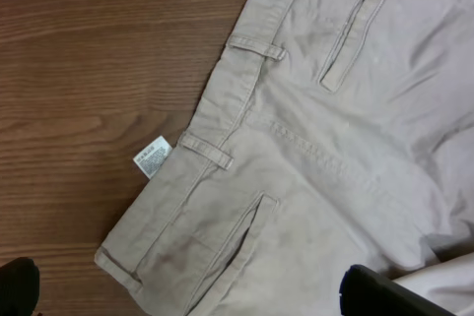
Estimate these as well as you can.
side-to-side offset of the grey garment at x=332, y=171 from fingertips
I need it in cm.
right by 13.7 centimeters
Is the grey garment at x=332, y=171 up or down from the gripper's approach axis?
down
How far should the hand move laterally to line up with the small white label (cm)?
left by 4.1 centimeters
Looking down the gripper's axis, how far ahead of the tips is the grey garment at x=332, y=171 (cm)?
~20.6 centimeters
